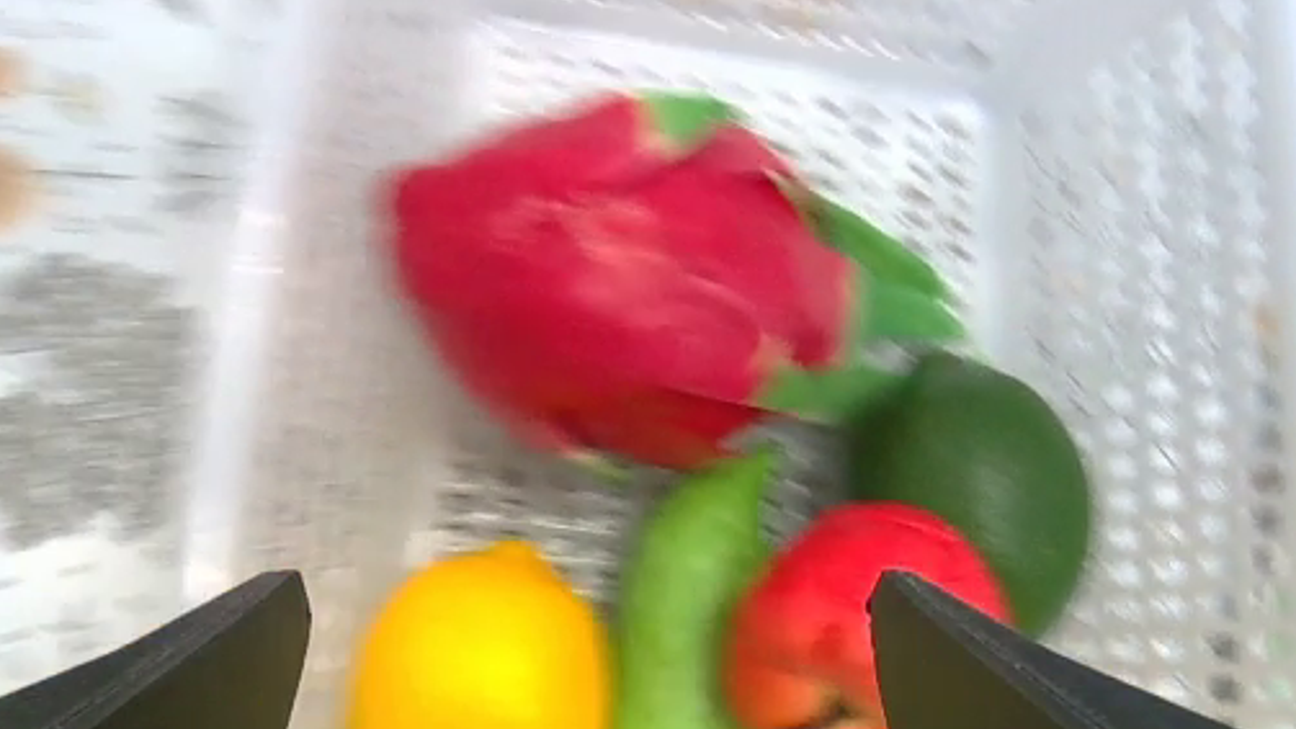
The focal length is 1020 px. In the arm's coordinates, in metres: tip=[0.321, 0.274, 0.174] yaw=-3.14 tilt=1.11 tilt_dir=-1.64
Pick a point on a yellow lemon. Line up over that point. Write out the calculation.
Yellow lemon: at (480, 701)
Where the gripper would land: (530, 644)
Error right in the image ≈ -0.012 m
Error up in the image ≈ -0.014 m
Image right, in the arm's axes = (cos(yaw), sin(yaw)) = (cos(-3.14), sin(-3.14)) = (-1.000, -0.002)
Image up, in the arm's axes = (-sin(yaw), cos(yaw)) = (0.002, -1.000)
Move = error right × image right + error up × image up = -0.012 × (-1.000, -0.002) + (-0.014) × (0.002, -1.000) = (0.012, 0.014) m
Goal = tip + move = (0.321, 0.274) + (0.012, 0.014) = (0.333, 0.288) m
Length of the move = √(0.012² + 0.014²) = 0.018 m
Lined up before the move (within 0.02 m)? 0.018 < 0.02, so yes
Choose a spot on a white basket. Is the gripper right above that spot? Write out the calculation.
White basket: at (1042, 52)
Where the gripper would land: (530, 644)
Error right in the image ≈ 0.169 m
Error up in the image ≈ 0.199 m
Image right, in the arm's axes = (cos(yaw), sin(yaw)) = (cos(-3.14), sin(-3.14)) = (-1.000, -0.002)
Image up, in the arm's axes = (-sin(yaw), cos(yaw)) = (0.002, -1.000)
Move = error right × image right + error up × image up = 0.169 × (-1.000, -0.002) + 0.199 × (0.002, -1.000) = (-0.169, -0.199) m
Goal = tip + move = (0.321, 0.274) + (-0.169, -0.199) = (0.152, 0.075) m
Length of the move = √((-0.169)² + (-0.199)²) = 0.261 m
Lined up (within 0.02 m)? 0.261 ≥ 0.02, so no
